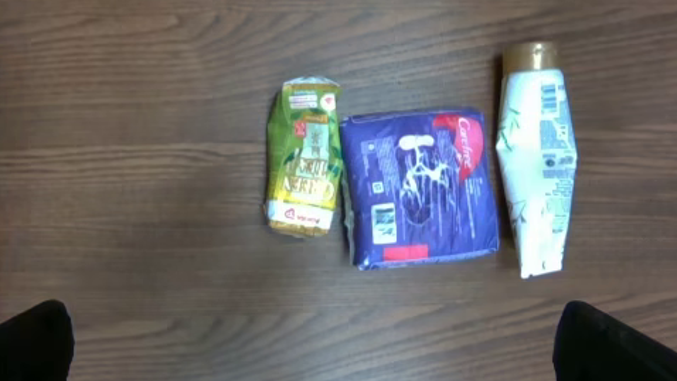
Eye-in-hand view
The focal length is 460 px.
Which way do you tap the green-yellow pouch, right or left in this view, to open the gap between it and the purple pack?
left

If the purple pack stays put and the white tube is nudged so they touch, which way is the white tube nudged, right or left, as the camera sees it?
left

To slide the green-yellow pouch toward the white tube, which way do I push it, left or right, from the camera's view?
right

